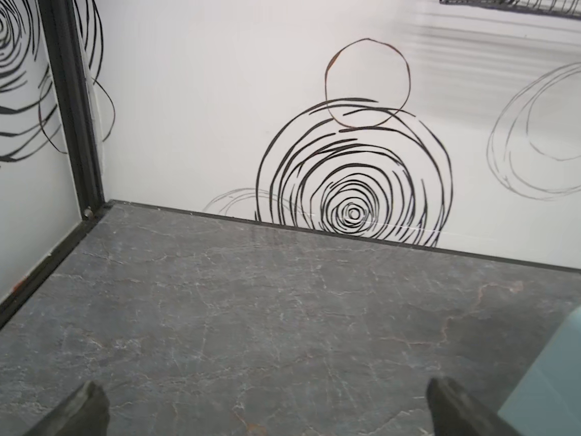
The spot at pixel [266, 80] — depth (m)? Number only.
0.481
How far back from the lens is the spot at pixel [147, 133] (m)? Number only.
0.516
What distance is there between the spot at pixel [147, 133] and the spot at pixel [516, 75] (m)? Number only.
0.538
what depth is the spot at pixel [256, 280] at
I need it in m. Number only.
0.435
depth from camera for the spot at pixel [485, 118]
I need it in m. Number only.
0.508
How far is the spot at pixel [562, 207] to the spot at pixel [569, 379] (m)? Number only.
0.443
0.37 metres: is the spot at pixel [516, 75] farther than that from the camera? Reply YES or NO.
YES
